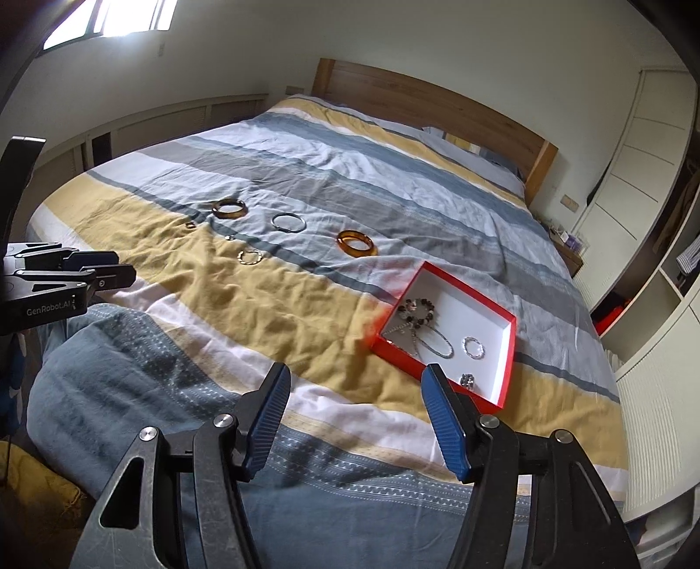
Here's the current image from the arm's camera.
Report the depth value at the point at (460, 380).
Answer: 0.358 m
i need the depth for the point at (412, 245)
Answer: 0.571 m
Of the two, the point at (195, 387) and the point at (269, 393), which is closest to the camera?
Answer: The point at (269, 393)
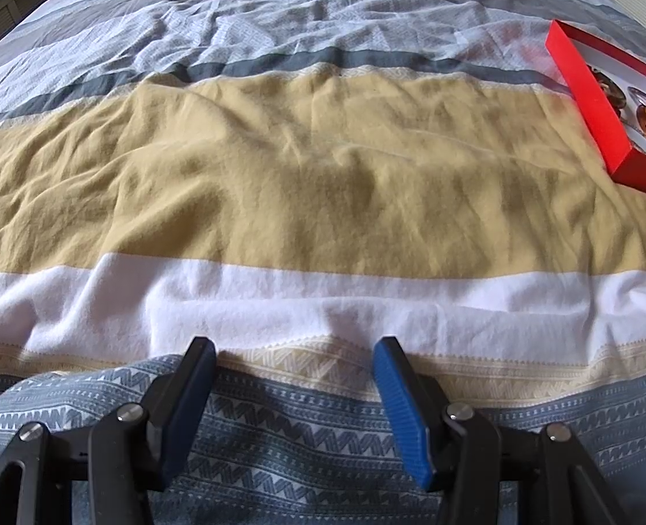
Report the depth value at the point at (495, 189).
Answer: 0.168 m
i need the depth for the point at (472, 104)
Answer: 0.218 m
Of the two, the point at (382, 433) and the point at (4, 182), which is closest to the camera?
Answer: The point at (382, 433)
